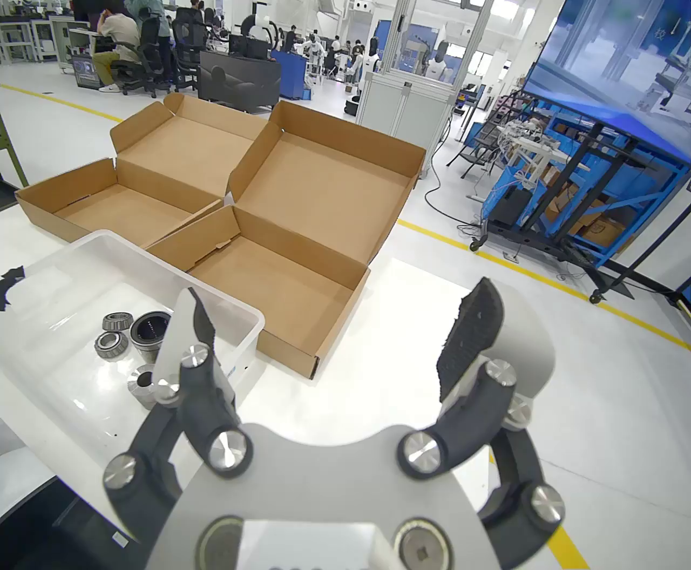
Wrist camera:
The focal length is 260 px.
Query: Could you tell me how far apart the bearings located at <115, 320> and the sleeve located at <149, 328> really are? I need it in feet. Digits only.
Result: 0.2
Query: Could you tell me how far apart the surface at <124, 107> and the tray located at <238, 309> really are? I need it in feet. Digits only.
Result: 11.1
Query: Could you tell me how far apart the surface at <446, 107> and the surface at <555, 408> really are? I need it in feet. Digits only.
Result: 8.0
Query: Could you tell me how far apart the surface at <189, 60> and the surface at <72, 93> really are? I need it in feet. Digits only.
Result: 4.5
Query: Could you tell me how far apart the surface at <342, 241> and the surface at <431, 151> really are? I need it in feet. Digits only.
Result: 8.6
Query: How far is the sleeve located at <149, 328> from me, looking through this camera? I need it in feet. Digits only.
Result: 1.1
